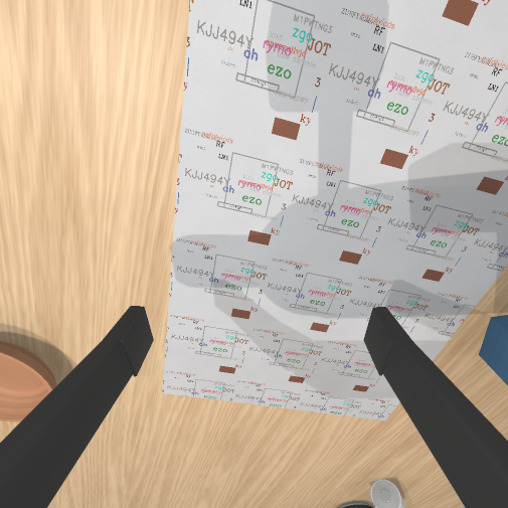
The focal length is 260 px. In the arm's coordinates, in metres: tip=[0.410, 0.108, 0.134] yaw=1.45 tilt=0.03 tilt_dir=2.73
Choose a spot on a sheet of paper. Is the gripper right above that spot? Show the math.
Sheet of paper: at (347, 183)
Where the gripper would land: (259, 268)
Error right in the image ~ 0.047 m
Error up in the image ~ 0.052 m
Image right, in the arm's axes = (cos(yaw), sin(yaw)) = (cos(1.45), sin(1.45)) = (0.121, 0.993)
Image up, in the arm's axes = (-sin(yaw), cos(yaw)) = (-0.993, 0.121)
Move = error right * image right + error up * image up = 0.047 * (0.121, 0.993) + 0.052 * (-0.993, 0.121) = (-0.046, 0.053) m
Target = tip + move = (0.410, 0.108) + (-0.046, 0.053) = (0.364, 0.161) m
Distance to move = sqrt((-0.046)**2 + 0.053**2) = 0.070 m
Lined up (within 0.02 m)? 0.070 >= 0.02, so no
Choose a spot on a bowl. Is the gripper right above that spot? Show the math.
Bowl: at (14, 381)
Where the gripper would land: (259, 268)
Error right in the image ~ -0.192 m
Error up in the image ~ -0.101 m
Image right, in the arm's axes = (cos(yaw), sin(yaw)) = (cos(1.45), sin(1.45)) = (0.121, 0.993)
Image up, in the arm's axes = (-sin(yaw), cos(yaw)) = (-0.993, 0.121)
Move = error right * image right + error up * image up = -0.192 * (0.121, 0.993) + (-0.101) * (-0.993, 0.121) = (0.077, -0.203) m
Target = tip + move = (0.410, 0.108) + (0.077, -0.203) = (0.487, -0.095) m
Distance to move = sqrt(0.077**2 + (-0.203)**2) = 0.217 m
Lined up (within 0.02 m)? 0.217 >= 0.02, so no
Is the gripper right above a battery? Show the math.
Battery: at (390, 505)
Where the gripper would land: (259, 268)
Error right in the image ~ 0.147 m
Error up in the image ~ -0.287 m
Image right, in the arm's axes = (cos(yaw), sin(yaw)) = (cos(1.45), sin(1.45)) = (0.121, 0.993)
Image up, in the arm's axes = (-sin(yaw), cos(yaw)) = (-0.993, 0.121)
Move = error right * image right + error up * image up = 0.147 * (0.121, 0.993) + (-0.287) * (-0.993, 0.121) = (0.303, 0.111) m
Target = tip + move = (0.410, 0.108) + (0.303, 0.111) = (0.713, 0.219) m
Distance to move = sqrt(0.303**2 + 0.111**2) = 0.323 m
Lined up (within 0.02 m)? 0.323 >= 0.02, so no
